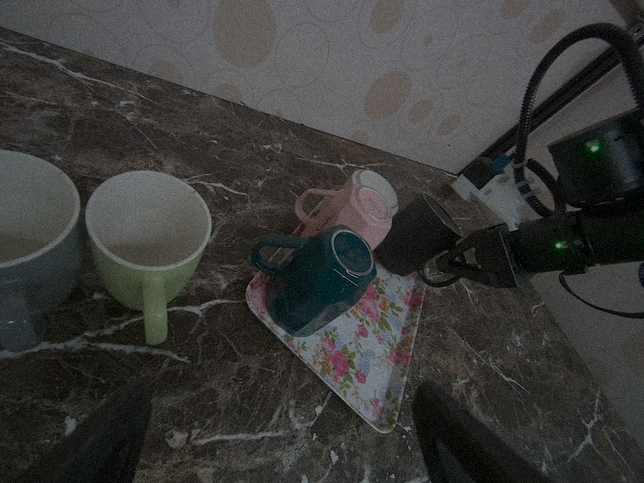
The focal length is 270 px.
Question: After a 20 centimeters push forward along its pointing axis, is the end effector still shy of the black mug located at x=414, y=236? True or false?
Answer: True

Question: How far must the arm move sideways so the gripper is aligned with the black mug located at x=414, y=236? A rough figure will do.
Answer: Right 19 centimeters

